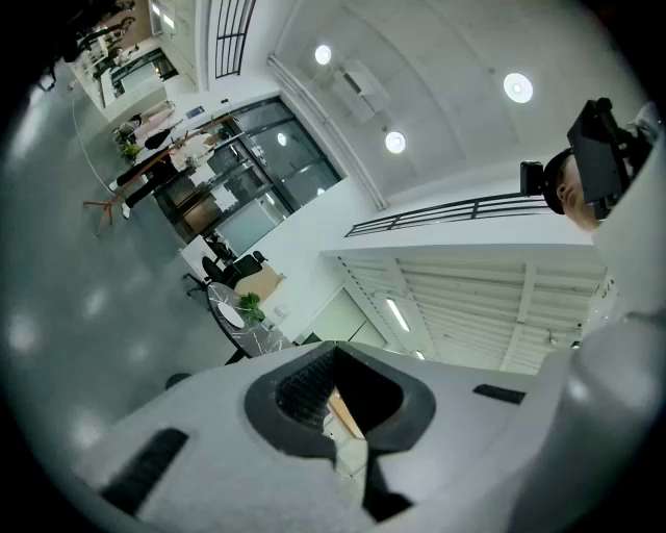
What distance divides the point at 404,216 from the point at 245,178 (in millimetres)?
3895

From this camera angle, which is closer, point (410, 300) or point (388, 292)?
point (410, 300)

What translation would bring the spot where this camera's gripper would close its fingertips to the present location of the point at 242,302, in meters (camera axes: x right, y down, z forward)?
(-0.648, 0.206, 0.902)

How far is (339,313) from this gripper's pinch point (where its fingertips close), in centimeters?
475.7

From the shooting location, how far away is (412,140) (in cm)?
306.6

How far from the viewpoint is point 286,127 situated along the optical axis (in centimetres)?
373.5

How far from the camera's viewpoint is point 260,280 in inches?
132.20

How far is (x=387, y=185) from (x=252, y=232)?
412.2 centimetres

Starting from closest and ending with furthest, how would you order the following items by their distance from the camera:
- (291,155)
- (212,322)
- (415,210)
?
(212,322) < (415,210) < (291,155)

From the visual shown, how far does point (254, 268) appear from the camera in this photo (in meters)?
2.411

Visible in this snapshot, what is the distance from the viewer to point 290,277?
12.396 feet

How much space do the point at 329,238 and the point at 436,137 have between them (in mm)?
3689

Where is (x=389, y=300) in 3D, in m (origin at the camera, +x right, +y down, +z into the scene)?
(1.153, 0.705, 3.075)

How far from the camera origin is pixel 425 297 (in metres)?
2.791

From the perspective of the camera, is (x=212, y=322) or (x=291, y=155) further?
(x=291, y=155)

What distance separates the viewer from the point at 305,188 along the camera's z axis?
417.5 centimetres

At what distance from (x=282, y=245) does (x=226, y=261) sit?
52.68 inches

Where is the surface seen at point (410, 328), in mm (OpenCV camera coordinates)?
(1898, 1540, 3497)

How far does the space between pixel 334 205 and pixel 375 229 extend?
4.733 feet

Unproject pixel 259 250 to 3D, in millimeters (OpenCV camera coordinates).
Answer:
(-1683, -357, 3393)

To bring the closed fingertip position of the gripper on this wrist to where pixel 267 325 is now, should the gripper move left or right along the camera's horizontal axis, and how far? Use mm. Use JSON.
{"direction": "left", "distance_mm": 439}

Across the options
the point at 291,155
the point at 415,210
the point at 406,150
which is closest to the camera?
the point at 415,210

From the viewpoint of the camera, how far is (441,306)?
2.584m

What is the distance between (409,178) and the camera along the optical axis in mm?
3847

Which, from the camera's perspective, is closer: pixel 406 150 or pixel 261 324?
pixel 261 324

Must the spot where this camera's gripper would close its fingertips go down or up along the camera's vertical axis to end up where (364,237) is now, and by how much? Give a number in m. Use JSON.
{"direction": "up", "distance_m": 0.601}

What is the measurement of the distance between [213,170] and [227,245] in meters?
1.974
